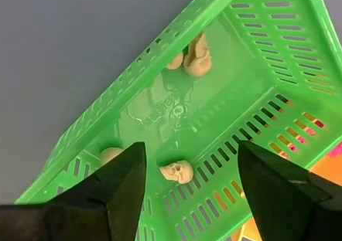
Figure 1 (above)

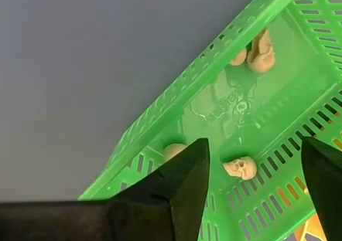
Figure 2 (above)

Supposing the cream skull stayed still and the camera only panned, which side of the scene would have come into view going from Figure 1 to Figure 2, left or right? Left.
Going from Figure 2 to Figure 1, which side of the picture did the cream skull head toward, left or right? Left.
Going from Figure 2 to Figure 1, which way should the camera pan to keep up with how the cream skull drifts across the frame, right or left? Left.
